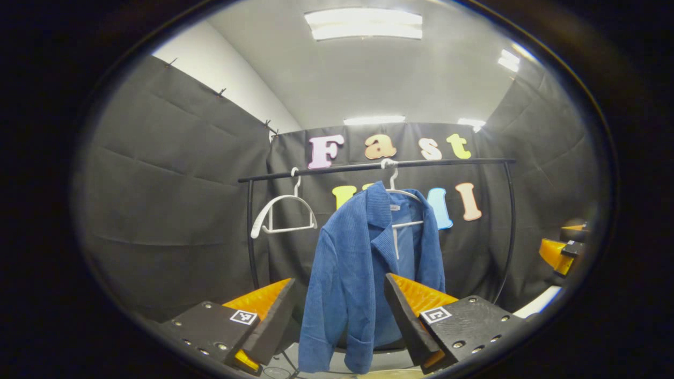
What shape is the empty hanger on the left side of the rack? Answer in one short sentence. It is roughly triangular, with curved shoulders and a straight bar across the bottom.
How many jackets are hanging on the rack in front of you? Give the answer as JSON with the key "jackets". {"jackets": 1}
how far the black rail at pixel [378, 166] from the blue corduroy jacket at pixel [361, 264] 30.1 cm
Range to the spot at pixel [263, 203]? 118.8 cm
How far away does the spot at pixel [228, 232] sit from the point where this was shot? 85.3 cm
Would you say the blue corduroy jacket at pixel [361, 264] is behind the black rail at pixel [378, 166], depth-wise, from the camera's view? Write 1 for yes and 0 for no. 0
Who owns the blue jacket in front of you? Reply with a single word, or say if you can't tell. Unknown
